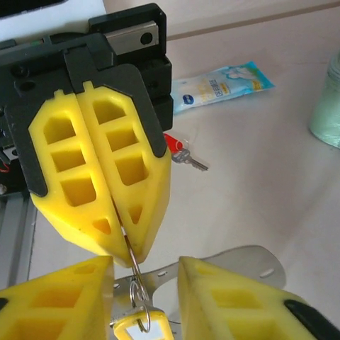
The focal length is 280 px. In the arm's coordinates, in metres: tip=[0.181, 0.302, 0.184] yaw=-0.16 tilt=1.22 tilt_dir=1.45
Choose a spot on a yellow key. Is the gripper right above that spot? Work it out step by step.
Yellow key: pixel (133, 327)
Where the gripper would land: (146, 269)
Gap right in the picture ~ -0.007 m
Gap up in the picture ~ -0.012 m
Picture right, in the arm's axes = (cos(yaw), sin(yaw)) = (cos(-0.16), sin(-0.16)) = (0.987, -0.159)
Picture up, in the arm's axes = (-sin(yaw), cos(yaw)) = (0.159, 0.987)
Move = gap right * picture right + gap up * picture up = -0.007 * (0.987, -0.159) + (-0.012) * (0.159, 0.987) = (-0.009, -0.011) m
Goal = tip + move = (0.181, 0.302) + (-0.009, -0.011) = (0.172, 0.291) m
Distance to move = sqrt((-0.009)**2 + (-0.011)**2) = 0.014 m
Lined up (within 0.02 m)? 0.014 < 0.02, so yes
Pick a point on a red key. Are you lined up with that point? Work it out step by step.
Red key: pixel (181, 152)
Where the gripper would land: (146, 269)
Gap right in the picture ~ 0.027 m
Gap up in the picture ~ 0.231 m
Picture right, in the arm's axes = (cos(yaw), sin(yaw)) = (cos(-0.16), sin(-0.16)) = (0.987, -0.159)
Picture up, in the arm's axes = (-sin(yaw), cos(yaw)) = (0.159, 0.987)
Move = gap right * picture right + gap up * picture up = 0.027 * (0.987, -0.159) + 0.231 * (0.159, 0.987) = (0.063, 0.224) m
Goal = tip + move = (0.181, 0.302) + (0.063, 0.224) = (0.244, 0.526) m
Distance to move = sqrt(0.063**2 + 0.224**2) = 0.233 m
Lined up (within 0.02 m)? 0.233 >= 0.02, so no
